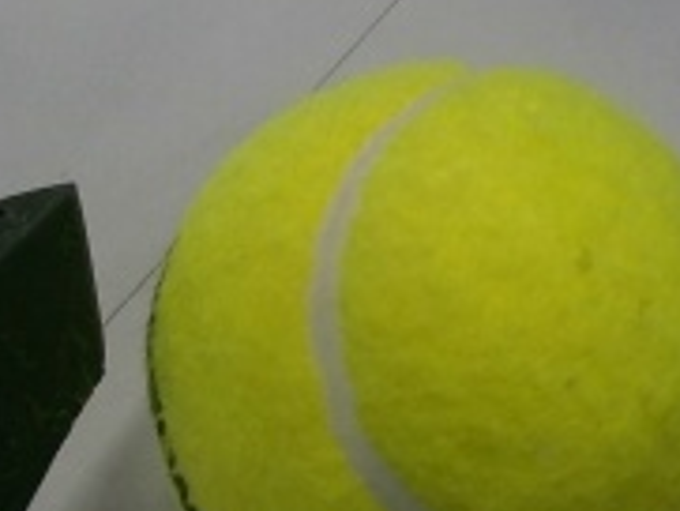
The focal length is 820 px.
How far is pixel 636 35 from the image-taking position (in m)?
0.17

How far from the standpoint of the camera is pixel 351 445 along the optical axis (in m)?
0.06

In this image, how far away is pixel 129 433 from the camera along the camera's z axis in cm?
11.8

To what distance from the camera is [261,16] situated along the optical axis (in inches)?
6.20

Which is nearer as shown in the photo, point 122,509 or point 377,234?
point 377,234

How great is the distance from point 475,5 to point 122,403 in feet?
0.34

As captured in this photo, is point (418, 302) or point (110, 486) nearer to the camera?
point (418, 302)

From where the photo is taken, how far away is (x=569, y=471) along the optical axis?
0.203 feet

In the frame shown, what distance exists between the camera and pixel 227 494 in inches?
2.80

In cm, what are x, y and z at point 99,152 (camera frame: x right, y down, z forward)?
(-3.9, -1.7, 14.0)

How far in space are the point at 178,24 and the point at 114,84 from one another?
0.02 m

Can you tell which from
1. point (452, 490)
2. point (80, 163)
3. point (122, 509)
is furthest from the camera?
point (80, 163)

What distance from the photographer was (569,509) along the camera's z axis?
62 millimetres

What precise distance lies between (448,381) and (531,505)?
0.039ft

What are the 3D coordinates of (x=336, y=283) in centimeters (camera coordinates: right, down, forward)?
(0.0, 0.2, 6.6)

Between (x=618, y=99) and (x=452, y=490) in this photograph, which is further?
(x=618, y=99)

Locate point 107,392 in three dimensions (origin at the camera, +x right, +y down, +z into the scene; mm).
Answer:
(-34, 20, 121)

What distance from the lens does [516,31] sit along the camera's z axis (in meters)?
0.16

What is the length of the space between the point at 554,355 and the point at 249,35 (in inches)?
4.30

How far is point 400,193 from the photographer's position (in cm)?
6.7

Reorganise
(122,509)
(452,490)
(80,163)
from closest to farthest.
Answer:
(452,490)
(122,509)
(80,163)

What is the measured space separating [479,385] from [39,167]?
99 millimetres

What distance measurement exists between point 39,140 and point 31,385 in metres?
0.07
